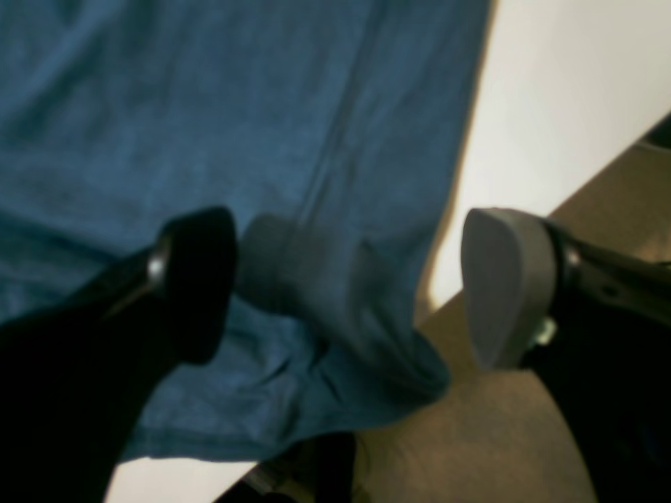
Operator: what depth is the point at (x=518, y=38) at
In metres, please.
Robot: 0.138 m, roughly.
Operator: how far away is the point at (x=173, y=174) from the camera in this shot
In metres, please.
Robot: That's 0.156 m.
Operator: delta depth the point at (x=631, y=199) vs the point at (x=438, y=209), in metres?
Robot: It's 0.679 m farther away.
